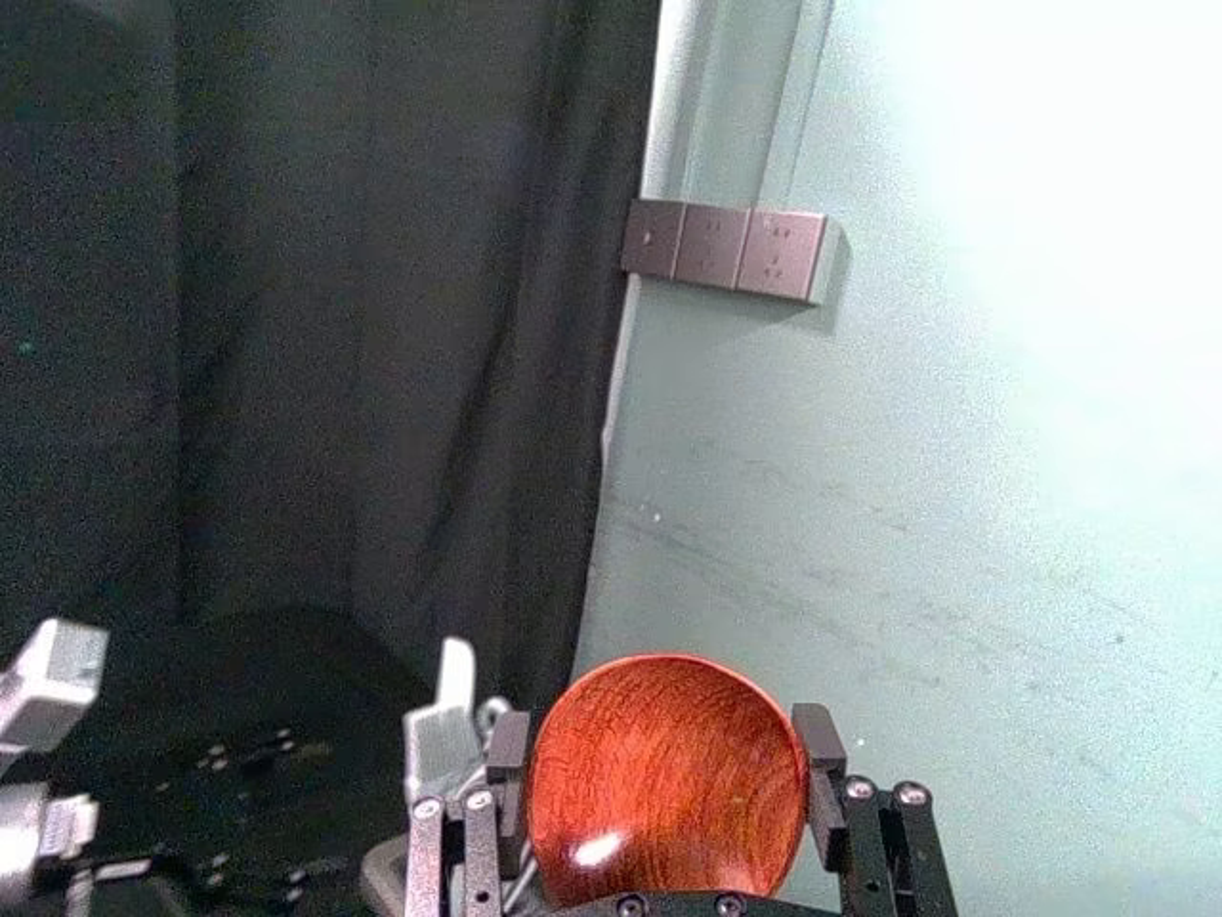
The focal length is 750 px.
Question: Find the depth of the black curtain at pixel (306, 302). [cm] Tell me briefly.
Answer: The distance from the camera to the black curtain at pixel (306, 302) is 78.6 centimeters.

